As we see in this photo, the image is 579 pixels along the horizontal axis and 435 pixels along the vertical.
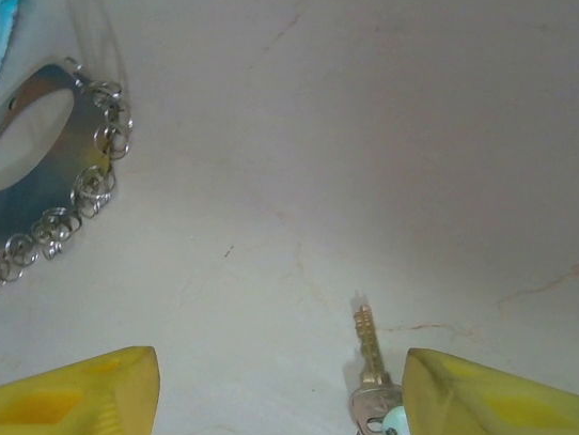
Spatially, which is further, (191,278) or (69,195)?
(69,195)

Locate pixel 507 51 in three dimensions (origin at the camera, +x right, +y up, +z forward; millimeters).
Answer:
(85, 65, 166)

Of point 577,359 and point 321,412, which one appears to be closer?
point 577,359

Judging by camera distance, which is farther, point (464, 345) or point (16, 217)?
point (16, 217)

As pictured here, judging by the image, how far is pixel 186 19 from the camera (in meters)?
0.237

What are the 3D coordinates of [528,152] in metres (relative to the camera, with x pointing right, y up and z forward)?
(0.090, 0.025, 0.160)

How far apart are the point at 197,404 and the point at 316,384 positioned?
68mm

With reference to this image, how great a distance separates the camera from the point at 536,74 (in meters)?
0.161

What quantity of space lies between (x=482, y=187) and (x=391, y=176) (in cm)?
3.6

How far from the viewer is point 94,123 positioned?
0.854ft

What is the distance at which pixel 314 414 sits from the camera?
0.185m

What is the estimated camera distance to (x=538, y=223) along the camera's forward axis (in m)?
0.157

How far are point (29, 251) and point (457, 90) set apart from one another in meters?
0.277

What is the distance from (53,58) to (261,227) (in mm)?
206

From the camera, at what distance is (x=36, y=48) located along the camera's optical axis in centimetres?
29.4

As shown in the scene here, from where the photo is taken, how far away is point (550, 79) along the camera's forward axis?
159mm

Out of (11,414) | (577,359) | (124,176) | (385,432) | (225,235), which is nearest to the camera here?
(11,414)

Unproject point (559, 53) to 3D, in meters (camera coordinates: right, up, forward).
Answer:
(0.101, 0.061, 0.159)

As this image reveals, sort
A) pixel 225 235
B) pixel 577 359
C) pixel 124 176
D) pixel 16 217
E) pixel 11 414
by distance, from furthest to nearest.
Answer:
pixel 16 217, pixel 124 176, pixel 225 235, pixel 577 359, pixel 11 414

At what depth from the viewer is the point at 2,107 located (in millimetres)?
306

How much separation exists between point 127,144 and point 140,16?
80 millimetres

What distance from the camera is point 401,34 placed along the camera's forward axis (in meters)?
0.184

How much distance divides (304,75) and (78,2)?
0.187 metres
